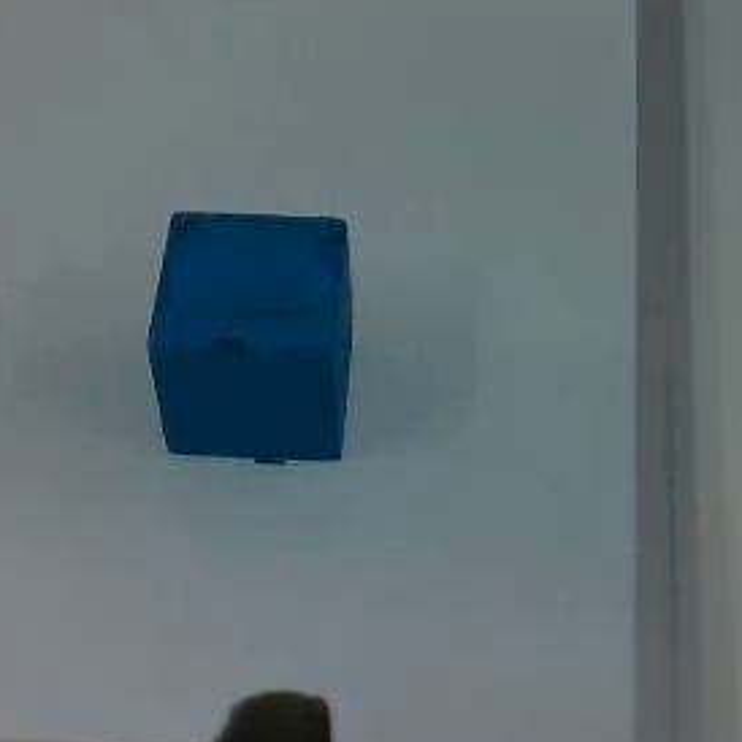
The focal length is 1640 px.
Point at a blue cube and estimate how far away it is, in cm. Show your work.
Position in the image: (253, 337)
Opposite edges: (245, 458), (253, 214)
Size in pixels = sqrt((253 - 245)^2 + (458 - 214)^2) = 244 px
Actual size ≈ 6.8 cm
Distance = focal length * actual size / size in pixels = 1640 * 6.8 / 244 = 45.7 cm
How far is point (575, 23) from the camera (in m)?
0.589
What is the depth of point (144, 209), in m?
0.532
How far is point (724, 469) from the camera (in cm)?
47.0
